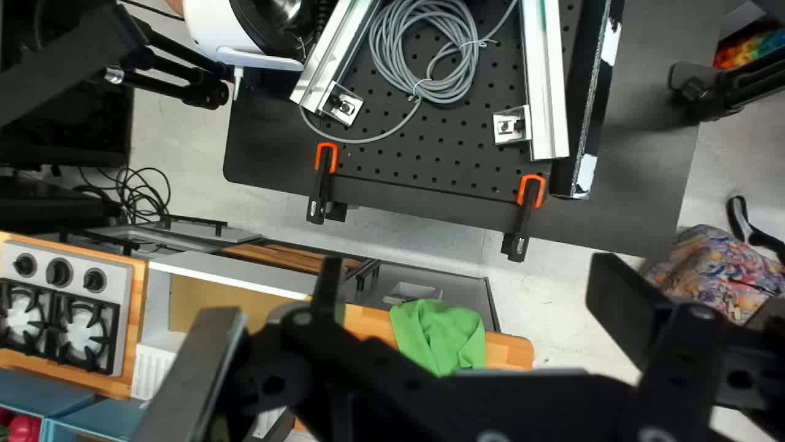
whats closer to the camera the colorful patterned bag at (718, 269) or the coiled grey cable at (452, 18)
The coiled grey cable.

